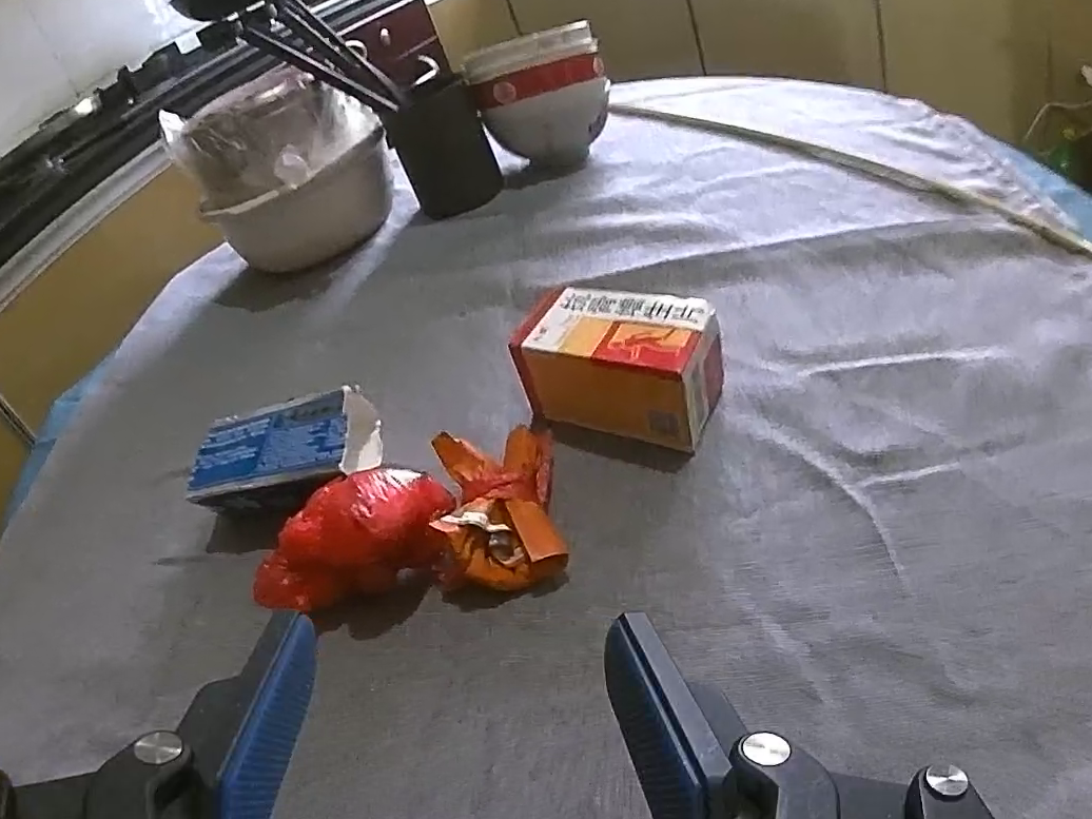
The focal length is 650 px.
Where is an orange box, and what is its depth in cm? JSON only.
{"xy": [632, 367], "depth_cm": 24.9}
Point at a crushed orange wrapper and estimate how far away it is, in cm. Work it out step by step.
Position in the image: (504, 543)
Opposite edges: (439, 516), (548, 505)
Span in the image = sqrt((548 - 439)^2 + (516 - 505)^2) = 110 px
Physical span ≈ 4.4 cm
Distance = focal length * physical span / span in the image = 650 * 4.4 / 110 = 26.0 cm
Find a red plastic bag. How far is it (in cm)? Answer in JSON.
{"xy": [364, 528], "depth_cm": 23.6}
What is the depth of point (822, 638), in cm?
19.2
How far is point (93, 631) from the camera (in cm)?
31.7
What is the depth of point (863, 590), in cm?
19.7
